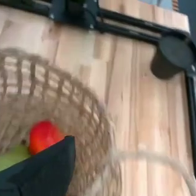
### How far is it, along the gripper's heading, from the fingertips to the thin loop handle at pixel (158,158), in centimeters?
33 centimeters

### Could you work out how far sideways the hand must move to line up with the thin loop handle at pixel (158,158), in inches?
Right by 3 inches

